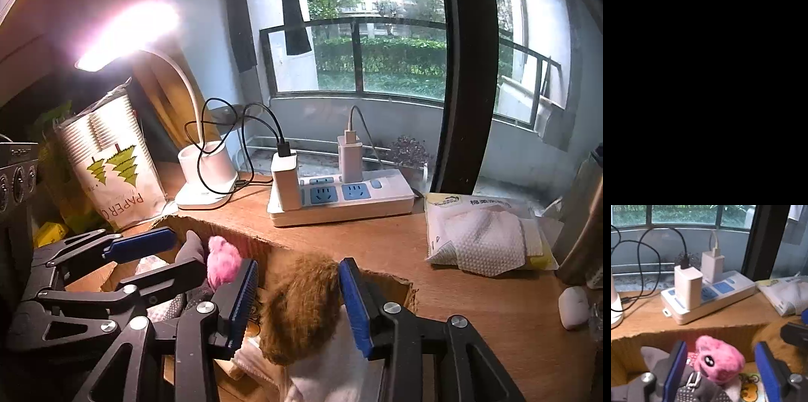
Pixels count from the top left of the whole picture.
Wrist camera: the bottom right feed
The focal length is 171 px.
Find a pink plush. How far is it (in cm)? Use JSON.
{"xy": [718, 363], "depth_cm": 14.9}
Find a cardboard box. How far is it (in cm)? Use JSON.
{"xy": [624, 343], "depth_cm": 15.5}
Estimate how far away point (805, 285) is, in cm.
36.6
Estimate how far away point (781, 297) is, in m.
0.339
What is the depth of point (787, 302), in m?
0.325
